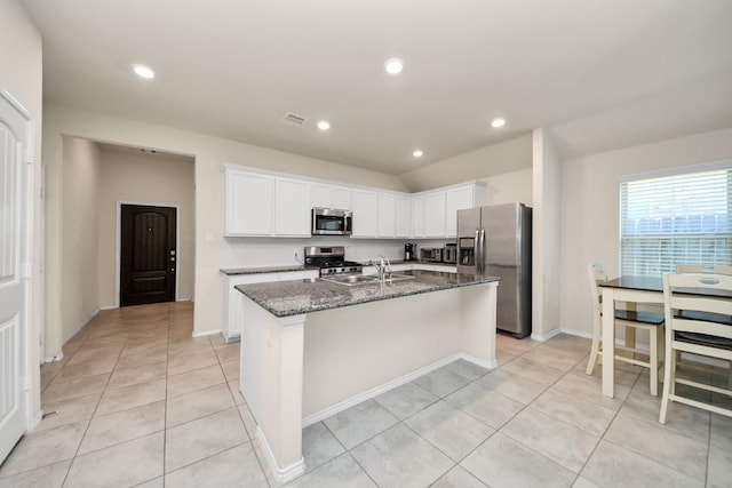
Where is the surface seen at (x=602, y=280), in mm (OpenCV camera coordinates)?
(2432, 377, 2873)

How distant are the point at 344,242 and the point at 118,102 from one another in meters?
3.45

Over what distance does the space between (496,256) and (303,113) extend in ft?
10.1

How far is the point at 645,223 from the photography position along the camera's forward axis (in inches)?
134

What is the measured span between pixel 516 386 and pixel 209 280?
378 centimetres

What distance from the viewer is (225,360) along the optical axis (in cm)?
298

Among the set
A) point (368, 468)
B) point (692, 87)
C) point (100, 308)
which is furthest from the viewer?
point (100, 308)

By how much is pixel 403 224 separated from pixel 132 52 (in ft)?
14.3

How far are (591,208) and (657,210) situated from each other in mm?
613

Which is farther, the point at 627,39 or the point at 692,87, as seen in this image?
the point at 692,87

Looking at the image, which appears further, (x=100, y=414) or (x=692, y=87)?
(x=692, y=87)

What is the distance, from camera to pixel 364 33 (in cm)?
195

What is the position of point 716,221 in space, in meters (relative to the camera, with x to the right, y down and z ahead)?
(3.75, -0.24, 2.98)

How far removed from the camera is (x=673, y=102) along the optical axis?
9.05ft

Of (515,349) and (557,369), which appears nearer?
(557,369)

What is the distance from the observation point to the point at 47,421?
1.93 meters

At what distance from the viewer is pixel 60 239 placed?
3.08 metres

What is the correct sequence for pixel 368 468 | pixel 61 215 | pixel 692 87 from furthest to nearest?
1. pixel 61 215
2. pixel 692 87
3. pixel 368 468

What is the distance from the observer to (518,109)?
3.03 m

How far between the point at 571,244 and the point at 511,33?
10.2 feet

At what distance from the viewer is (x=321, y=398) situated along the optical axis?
202 cm

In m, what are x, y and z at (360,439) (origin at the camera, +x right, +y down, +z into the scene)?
(-0.03, 1.25, 1.79)

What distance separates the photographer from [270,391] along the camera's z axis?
1.62 metres
